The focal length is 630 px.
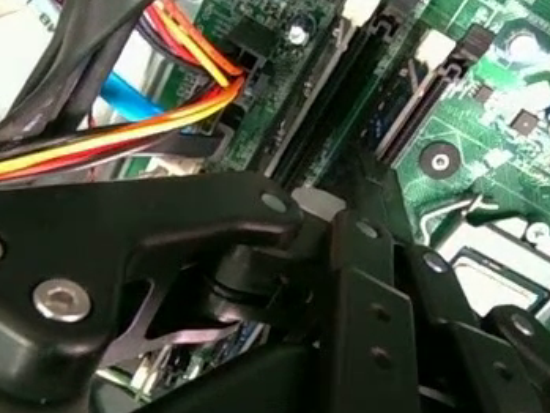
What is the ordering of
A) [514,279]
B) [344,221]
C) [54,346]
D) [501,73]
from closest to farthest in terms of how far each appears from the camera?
[54,346]
[344,221]
[501,73]
[514,279]

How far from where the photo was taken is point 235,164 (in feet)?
0.626

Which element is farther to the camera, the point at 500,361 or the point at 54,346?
the point at 500,361

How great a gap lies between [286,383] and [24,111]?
0.273 ft

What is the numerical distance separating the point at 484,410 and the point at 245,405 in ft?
0.110

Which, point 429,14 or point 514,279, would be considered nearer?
point 429,14

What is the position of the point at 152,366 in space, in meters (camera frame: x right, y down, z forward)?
(-0.042, 0.055, 0.214)

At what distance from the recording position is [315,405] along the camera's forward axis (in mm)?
75

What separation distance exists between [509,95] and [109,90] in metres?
0.106

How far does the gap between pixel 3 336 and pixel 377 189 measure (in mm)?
102

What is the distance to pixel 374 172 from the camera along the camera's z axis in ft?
0.532

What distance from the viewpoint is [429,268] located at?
0.128 m

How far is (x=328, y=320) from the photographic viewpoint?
3.57 inches

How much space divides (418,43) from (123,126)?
0.239 ft

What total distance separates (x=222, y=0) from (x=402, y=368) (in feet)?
0.386

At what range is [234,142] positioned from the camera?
0.187 meters

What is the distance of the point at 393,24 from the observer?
14.9cm

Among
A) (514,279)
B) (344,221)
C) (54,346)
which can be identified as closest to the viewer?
(54,346)

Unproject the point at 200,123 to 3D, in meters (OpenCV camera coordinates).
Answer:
(-0.018, -0.020, 0.156)

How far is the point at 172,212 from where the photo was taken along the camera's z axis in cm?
10.2

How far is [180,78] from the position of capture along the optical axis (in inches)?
7.11

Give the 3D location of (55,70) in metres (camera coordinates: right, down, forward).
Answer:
(-0.041, -0.026, 0.122)

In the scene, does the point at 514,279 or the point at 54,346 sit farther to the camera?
the point at 514,279
